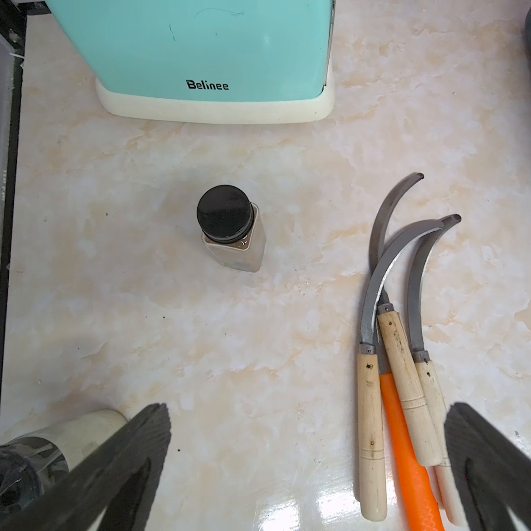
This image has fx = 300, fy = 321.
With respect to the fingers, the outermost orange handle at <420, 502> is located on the right.
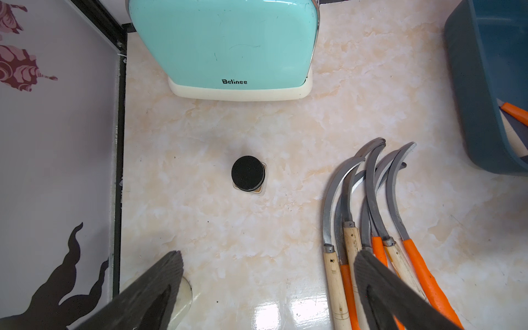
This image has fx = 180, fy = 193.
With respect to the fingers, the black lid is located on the left.
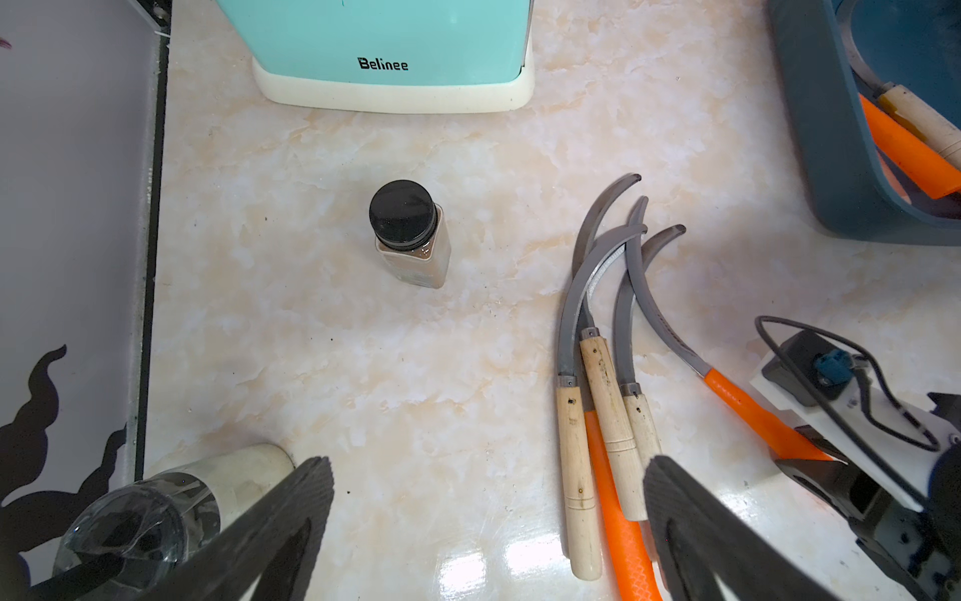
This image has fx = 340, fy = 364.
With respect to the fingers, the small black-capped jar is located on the left.
